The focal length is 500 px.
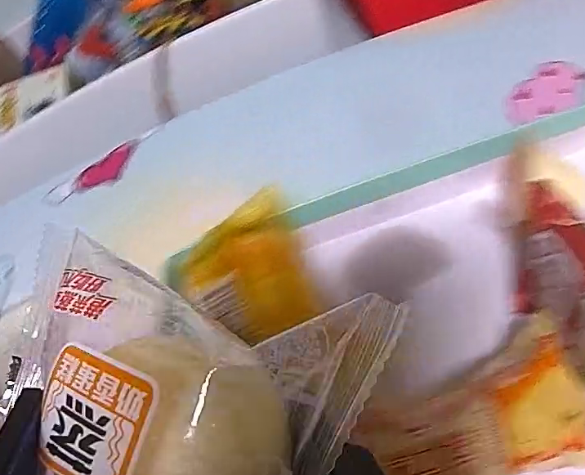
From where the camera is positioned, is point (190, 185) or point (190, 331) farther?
point (190, 185)

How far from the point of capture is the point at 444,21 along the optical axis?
1.163 ft

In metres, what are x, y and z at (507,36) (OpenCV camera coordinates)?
(0.163, -0.142, 0.321)

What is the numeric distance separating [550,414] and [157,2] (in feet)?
1.865

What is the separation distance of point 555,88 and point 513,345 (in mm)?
183

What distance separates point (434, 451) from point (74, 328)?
0.124m

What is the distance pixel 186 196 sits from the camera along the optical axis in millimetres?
329

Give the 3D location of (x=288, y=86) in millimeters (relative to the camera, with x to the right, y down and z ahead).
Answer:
(1, -112, 367)

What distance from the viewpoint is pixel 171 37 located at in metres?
0.501

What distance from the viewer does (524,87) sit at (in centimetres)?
29.0

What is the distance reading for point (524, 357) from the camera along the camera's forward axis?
0.175 metres

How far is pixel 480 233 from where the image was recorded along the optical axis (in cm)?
24.6

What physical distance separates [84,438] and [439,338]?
17.5cm

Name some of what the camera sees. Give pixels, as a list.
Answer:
- clear-wrapped bun (194,426)

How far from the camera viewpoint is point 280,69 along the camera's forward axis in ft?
1.345

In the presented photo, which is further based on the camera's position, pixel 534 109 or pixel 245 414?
pixel 534 109

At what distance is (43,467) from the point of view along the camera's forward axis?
0.283 feet

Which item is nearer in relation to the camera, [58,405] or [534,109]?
[58,405]
